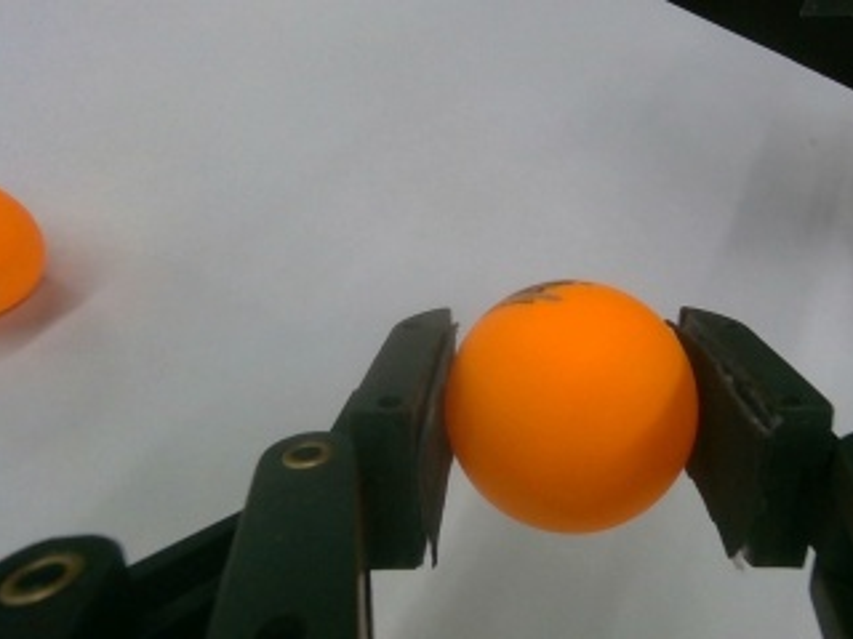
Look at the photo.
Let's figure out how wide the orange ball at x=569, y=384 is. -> Approximately 0.034 meters.
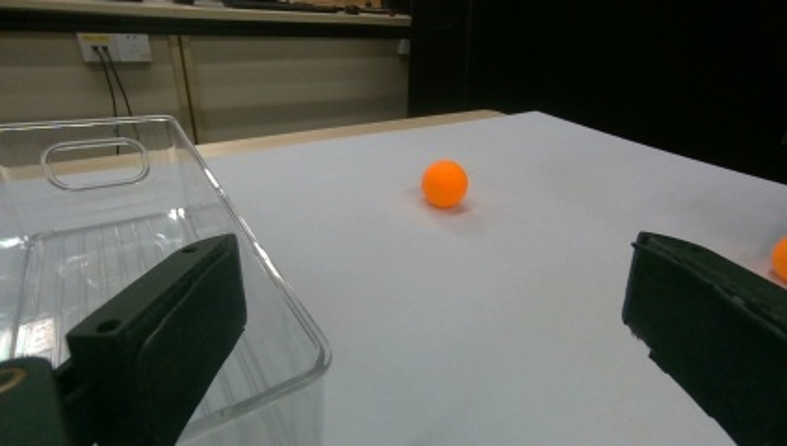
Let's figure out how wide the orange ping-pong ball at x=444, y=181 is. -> Approximately 0.037 meters.
